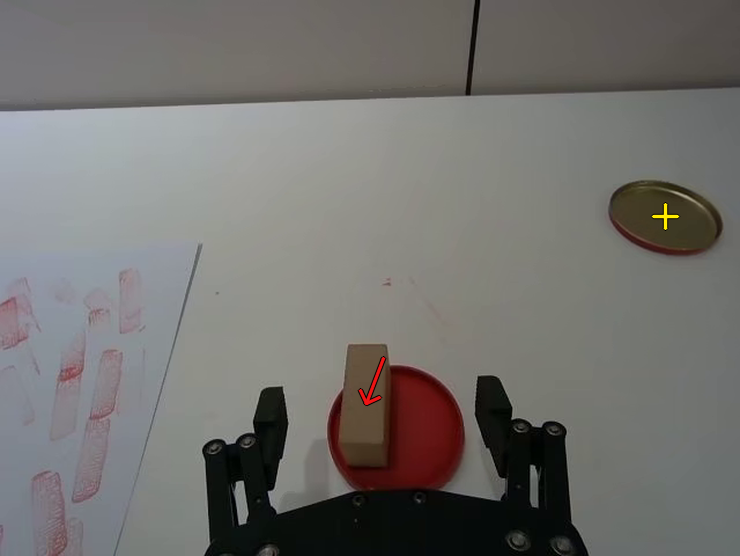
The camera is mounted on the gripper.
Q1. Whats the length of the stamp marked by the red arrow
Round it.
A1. 0.05 meters

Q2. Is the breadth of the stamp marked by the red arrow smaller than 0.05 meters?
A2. yes

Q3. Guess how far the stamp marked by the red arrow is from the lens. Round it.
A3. 0.19 meters

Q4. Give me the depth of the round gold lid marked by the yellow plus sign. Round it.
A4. 0.28 meters

